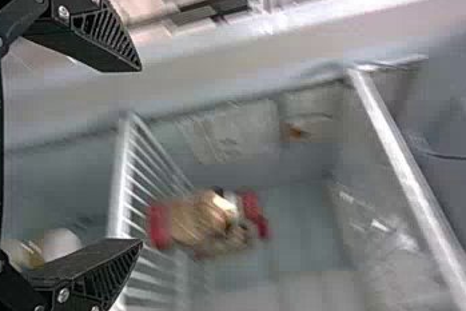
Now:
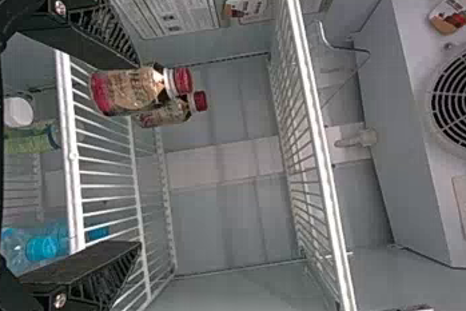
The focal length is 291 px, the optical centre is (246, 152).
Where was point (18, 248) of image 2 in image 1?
out of view
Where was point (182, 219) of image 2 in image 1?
out of view
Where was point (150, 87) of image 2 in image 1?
[213, 215]
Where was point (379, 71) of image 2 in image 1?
out of view
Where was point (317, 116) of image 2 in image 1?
[450, 250]
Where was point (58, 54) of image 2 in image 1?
[117, 181]
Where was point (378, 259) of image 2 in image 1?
out of view
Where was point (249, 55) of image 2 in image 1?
[309, 176]
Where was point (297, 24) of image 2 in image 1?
[390, 135]
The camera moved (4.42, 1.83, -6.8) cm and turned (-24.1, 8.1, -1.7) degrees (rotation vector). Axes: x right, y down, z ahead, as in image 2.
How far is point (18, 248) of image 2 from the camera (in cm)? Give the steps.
Same point in image 1: out of view, so can't triangulate
Depth by eye ≈ 43.7 cm
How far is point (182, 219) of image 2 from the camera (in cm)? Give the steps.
Same point in image 1: out of view, so can't triangulate
Depth by eye ≈ 66.8 cm
